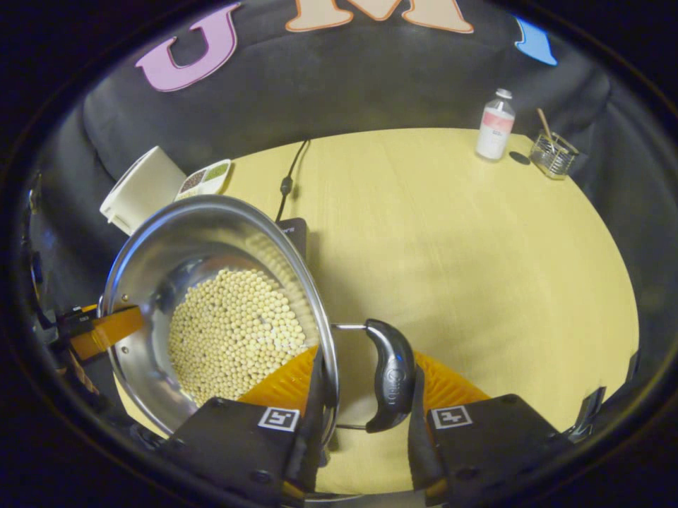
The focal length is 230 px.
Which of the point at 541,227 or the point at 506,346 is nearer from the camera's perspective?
the point at 506,346

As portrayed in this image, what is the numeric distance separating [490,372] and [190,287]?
33.3 centimetres

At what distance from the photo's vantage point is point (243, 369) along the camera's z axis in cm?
16.6

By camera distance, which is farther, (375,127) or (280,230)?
(375,127)

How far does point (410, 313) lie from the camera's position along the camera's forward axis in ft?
0.690

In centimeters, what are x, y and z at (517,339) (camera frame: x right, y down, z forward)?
(18.2, 10.1, 16.5)

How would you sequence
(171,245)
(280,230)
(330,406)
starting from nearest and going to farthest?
(330,406) → (280,230) → (171,245)

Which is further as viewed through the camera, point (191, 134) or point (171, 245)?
point (191, 134)

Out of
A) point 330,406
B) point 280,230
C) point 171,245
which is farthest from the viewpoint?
point 171,245

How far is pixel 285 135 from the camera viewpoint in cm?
46.5

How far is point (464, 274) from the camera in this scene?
8.81 inches

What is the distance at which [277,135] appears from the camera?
0.460m

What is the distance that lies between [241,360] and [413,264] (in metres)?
0.210

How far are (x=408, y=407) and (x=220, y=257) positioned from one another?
0.218 meters

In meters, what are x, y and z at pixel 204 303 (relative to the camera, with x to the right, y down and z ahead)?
(-0.145, 0.058, 0.207)

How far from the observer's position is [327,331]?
0.116 metres

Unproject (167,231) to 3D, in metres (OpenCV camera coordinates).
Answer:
(-0.171, -0.026, 0.177)

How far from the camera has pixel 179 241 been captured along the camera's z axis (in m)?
0.190

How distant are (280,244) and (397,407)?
12.6 cm

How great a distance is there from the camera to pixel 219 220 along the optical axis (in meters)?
0.172

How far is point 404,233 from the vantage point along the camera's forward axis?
272 mm

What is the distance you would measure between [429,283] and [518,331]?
0.120 meters

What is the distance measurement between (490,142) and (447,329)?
38.5 cm
